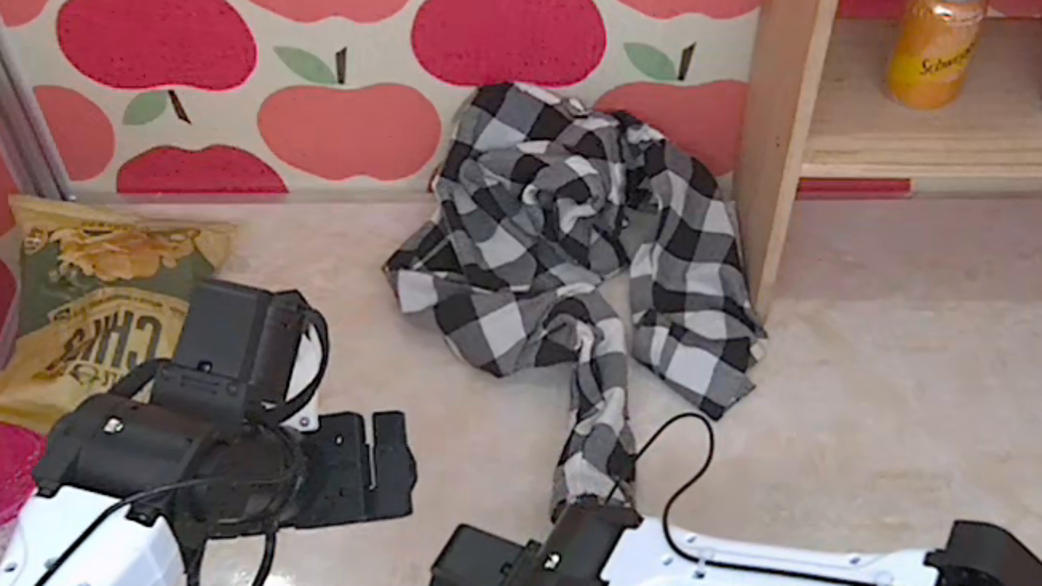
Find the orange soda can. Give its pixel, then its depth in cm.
(940, 13), 93.3 cm
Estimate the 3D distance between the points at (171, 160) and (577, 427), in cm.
54.6
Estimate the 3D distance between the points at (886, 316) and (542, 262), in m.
0.340
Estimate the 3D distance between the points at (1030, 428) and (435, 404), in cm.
54.6
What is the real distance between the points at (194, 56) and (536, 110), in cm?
33.8
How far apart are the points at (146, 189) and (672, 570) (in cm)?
86.8
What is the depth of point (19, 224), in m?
1.116
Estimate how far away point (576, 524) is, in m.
0.672
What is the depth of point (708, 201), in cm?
118.5
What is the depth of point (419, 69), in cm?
115.9
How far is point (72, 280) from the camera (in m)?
1.057
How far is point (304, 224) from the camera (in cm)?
122.0
